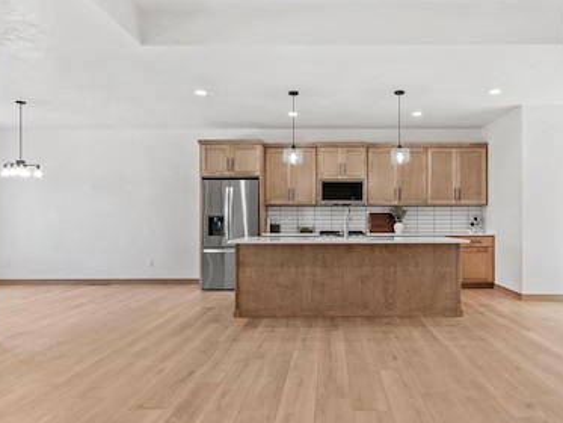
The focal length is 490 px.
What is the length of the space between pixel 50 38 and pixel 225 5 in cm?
154

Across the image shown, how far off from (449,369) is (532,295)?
3.53 metres

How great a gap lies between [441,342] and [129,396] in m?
2.61

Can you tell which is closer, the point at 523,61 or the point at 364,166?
the point at 523,61

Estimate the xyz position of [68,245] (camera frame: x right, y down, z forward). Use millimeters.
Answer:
(-3520, 573, 8855)

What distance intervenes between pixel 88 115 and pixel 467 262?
20.3 feet

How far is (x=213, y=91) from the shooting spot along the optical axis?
6126 mm

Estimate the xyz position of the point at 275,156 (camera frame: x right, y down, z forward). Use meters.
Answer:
(-0.07, -0.89, 8.07)

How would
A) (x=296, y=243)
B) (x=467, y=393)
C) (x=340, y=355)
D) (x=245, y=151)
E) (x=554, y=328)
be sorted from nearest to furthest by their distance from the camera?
(x=467, y=393), (x=340, y=355), (x=554, y=328), (x=296, y=243), (x=245, y=151)

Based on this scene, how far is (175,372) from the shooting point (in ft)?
12.0

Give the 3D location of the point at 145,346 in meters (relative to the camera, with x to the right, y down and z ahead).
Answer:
(-1.15, 1.17, 4.46)

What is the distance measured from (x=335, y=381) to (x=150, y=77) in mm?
3910

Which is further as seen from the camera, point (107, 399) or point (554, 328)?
point (554, 328)

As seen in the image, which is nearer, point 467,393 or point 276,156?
point 467,393

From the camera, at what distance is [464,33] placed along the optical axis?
162 inches

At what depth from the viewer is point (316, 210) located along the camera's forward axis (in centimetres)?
832

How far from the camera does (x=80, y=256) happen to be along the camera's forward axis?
28.9ft

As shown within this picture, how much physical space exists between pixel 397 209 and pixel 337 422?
5721mm

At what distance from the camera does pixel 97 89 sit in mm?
6288

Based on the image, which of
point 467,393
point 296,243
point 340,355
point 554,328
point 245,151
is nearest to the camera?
point 467,393

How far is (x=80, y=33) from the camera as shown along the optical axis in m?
4.37

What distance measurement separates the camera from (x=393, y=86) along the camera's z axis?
18.4 feet

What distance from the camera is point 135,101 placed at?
6849 mm
